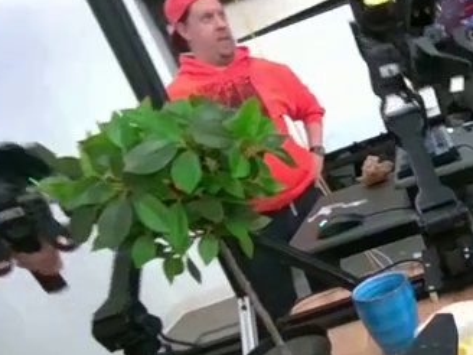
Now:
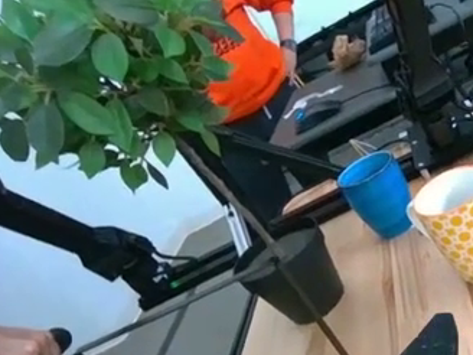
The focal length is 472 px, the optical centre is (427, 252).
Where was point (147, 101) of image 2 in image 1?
[205, 208]
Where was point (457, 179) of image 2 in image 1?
[469, 314]
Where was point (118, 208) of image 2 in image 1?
hidden
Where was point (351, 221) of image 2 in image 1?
[356, 332]
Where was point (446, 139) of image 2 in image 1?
[458, 267]
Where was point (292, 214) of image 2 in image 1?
[300, 315]
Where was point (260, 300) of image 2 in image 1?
out of view
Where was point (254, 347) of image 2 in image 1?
out of view
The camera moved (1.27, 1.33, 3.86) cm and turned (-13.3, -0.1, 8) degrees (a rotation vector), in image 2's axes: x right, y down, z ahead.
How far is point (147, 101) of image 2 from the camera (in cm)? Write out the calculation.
Match in image 1: (205, 208)
Lens distortion: small
Corrected for the turn = (205, 208) rotated by (13.3, 0.1, -8) degrees = (185, 127)
Parallax in x = 185 - 147 = 38 px
Pixels from centre = 185 - 427 = -242 px
Depth = (focal length * move right - pixels from centre * move ahead) / parallax = (472 * 1.27 - (-242) * 3.86) / 38 = (599.44 - (-934.12)) / 38 = 1533.56 / 38 = 40.4 cm
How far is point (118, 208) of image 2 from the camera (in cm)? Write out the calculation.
Match in image 1: hidden, so can't triangulate
Depth: about 261.9 cm
